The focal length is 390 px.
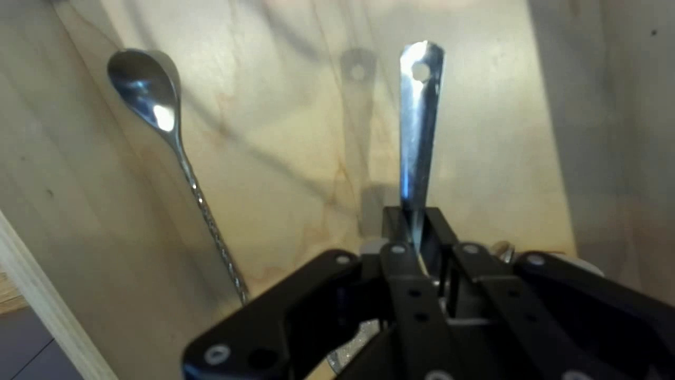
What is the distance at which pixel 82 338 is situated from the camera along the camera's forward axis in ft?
0.47

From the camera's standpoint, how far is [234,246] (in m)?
0.22

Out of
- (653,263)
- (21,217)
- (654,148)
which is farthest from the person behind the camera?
(653,263)

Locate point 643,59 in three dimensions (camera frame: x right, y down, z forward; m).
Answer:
(0.127, -0.056, 0.162)

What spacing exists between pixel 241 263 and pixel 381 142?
10.8cm

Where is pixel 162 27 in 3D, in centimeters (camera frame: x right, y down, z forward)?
(-8.4, -7.7, 18.2)

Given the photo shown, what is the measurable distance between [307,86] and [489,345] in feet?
0.47

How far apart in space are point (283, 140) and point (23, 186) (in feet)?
0.35

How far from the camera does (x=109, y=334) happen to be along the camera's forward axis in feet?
0.50

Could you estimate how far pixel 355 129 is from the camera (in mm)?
199

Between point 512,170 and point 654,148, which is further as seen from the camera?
point 512,170

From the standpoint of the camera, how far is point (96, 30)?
0.18m

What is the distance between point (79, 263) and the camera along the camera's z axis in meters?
0.15

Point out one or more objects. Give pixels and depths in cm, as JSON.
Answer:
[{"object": "tea strainer", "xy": [420, 132], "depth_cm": 13.7}]

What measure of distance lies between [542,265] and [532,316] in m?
0.03

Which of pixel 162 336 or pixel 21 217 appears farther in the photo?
pixel 162 336

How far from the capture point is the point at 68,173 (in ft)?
0.52

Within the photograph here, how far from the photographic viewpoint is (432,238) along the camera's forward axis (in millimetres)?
149
